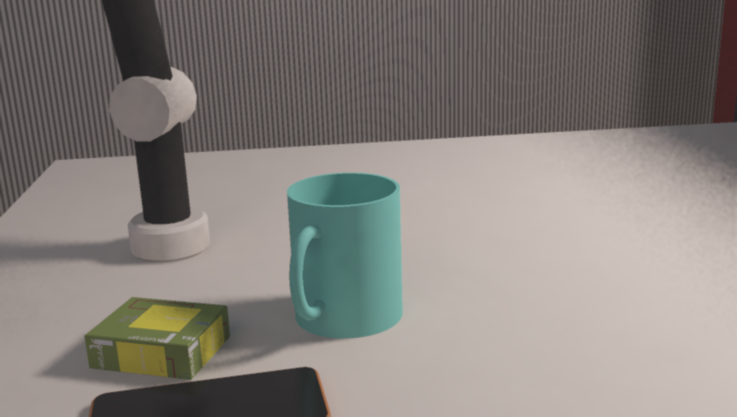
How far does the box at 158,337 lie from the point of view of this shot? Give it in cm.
62.1

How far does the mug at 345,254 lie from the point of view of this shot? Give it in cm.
64.7

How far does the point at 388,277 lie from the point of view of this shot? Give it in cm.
67.0

